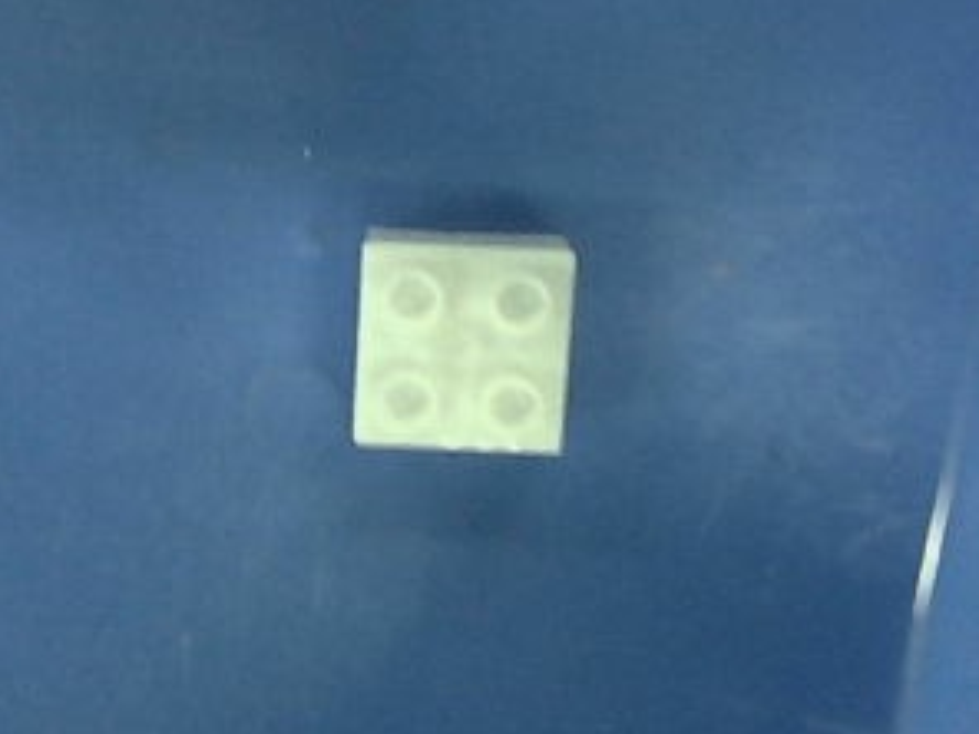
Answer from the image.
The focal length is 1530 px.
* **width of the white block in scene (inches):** 1.3
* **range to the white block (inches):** 9.7
